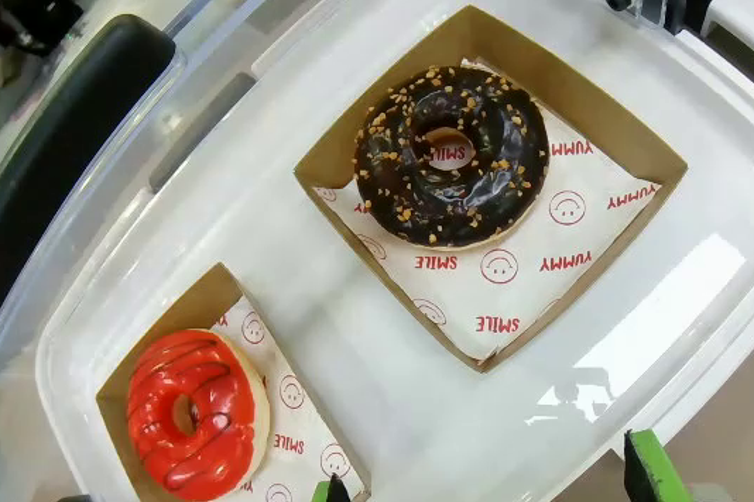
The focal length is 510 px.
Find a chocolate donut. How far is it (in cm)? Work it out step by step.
Pixel: (431, 206)
Edges: (355, 157), (548, 157)
Span in pixels = 548 - 355 = 193 px
True span: about 9.0 cm
Distance from the camera = focal length * true span / span in pixels = 510 * 9.0 / 193 = 23.8 cm
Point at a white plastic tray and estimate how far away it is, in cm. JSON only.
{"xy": [466, 451], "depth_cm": 23.5}
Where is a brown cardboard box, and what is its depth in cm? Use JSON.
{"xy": [472, 35], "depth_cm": 24.0}
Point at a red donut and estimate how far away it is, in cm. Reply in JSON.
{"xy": [199, 466], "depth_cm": 23.6}
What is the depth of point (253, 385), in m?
0.240
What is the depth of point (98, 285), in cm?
30.1
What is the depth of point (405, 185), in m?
0.226
